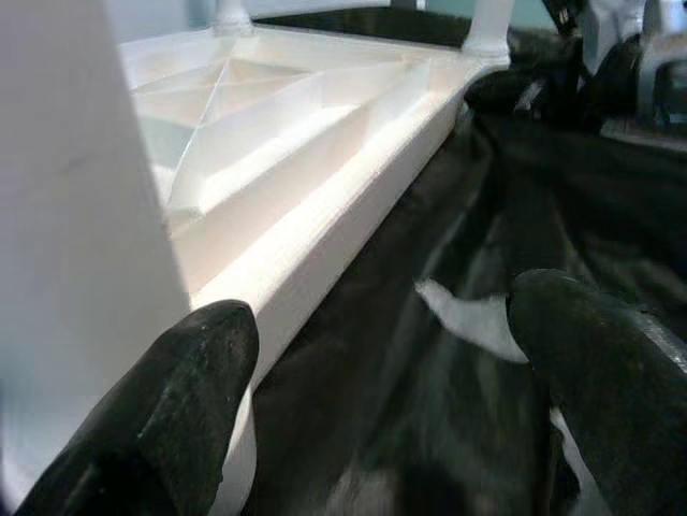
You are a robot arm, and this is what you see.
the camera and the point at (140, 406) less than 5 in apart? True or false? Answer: True
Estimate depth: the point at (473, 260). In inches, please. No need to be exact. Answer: 9 in
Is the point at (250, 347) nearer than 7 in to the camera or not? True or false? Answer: True
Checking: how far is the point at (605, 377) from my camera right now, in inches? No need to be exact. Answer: 3 in
